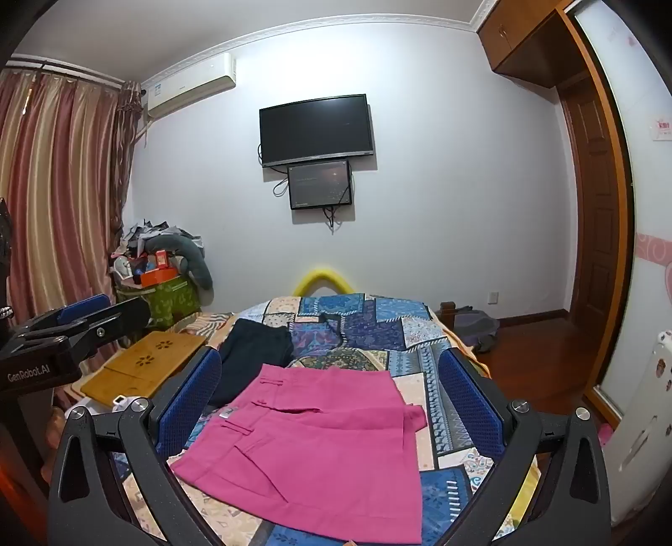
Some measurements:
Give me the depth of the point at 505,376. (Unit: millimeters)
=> 1166 millimeters
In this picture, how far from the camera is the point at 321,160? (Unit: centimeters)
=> 153 centimeters
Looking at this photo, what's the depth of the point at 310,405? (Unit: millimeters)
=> 456 millimeters
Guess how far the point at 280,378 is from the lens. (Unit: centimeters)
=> 54 centimeters
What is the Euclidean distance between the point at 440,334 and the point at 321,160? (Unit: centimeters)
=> 130 centimeters
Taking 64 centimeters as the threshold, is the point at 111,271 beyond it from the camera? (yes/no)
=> Yes
